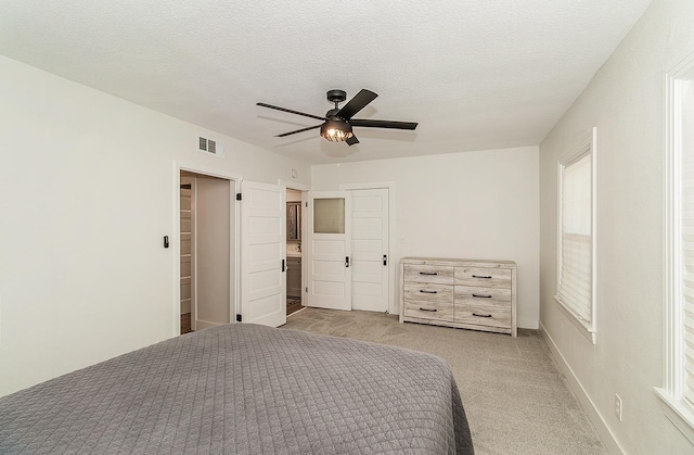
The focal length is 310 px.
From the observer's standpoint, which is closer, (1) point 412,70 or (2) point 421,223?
(1) point 412,70

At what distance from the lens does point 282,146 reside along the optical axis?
431 centimetres

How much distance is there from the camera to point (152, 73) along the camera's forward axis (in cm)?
228

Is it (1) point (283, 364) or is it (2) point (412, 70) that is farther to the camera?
(2) point (412, 70)

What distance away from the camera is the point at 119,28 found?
1.76 meters

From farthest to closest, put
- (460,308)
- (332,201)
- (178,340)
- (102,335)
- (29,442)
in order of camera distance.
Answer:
(332,201) → (460,308) → (102,335) → (178,340) → (29,442)

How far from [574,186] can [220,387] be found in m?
3.28

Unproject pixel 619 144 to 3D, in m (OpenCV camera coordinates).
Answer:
(1.68, -0.51, 1.91)

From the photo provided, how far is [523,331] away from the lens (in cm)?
434

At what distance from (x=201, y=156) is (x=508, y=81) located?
3.13 m

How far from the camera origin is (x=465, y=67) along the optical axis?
219 centimetres

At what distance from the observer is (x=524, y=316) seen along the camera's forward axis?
450 centimetres

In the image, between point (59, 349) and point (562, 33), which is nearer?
point (562, 33)

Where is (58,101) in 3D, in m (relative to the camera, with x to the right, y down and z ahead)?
(-2.16, -0.94, 2.31)

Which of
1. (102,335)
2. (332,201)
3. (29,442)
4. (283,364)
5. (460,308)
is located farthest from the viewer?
(332,201)

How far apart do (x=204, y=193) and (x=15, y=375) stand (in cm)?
278

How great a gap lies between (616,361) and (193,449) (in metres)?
2.40

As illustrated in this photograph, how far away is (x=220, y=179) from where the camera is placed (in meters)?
4.27

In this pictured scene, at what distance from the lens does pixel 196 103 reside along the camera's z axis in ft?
9.32

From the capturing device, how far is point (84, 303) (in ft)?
8.04

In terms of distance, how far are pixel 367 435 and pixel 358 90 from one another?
237 cm

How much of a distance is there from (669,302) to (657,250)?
26cm

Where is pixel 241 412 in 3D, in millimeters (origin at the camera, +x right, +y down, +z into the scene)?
(-421, 735, 1234)
